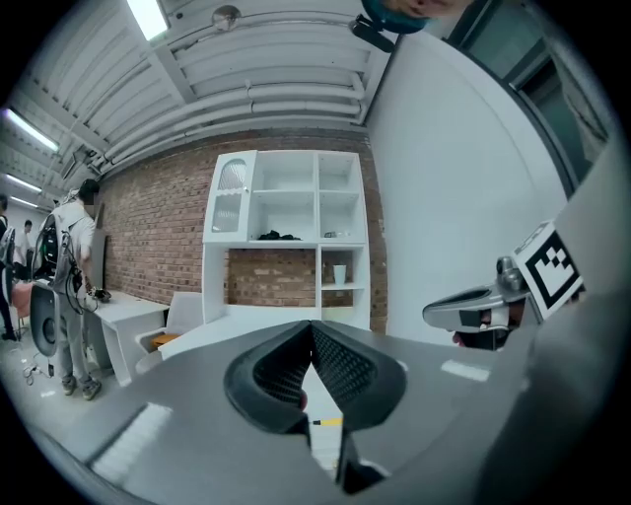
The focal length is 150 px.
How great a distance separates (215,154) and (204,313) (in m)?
1.564

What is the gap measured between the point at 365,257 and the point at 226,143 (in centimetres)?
182.9

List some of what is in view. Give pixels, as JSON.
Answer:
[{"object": "yellow handle", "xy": [328, 421]}]

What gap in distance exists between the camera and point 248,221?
2.778 ft

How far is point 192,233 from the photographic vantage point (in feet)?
3.717

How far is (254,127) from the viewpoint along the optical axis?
132.6 centimetres

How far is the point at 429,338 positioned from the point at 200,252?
183.0 cm

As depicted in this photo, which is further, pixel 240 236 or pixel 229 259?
pixel 229 259

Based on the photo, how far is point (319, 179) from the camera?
3.907ft

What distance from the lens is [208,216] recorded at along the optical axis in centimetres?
82.8

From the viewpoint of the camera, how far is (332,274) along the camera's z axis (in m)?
1.163

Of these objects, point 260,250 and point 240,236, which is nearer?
point 240,236

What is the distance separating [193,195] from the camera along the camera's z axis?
117.7 cm

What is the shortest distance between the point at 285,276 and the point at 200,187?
122.6 cm

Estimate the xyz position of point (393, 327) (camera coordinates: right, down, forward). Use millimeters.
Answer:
(637, 623, 1061)

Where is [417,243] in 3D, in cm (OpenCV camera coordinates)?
(67.2, -5.8, 87.4)

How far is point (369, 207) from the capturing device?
50.29 inches

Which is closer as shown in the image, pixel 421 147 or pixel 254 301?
pixel 421 147
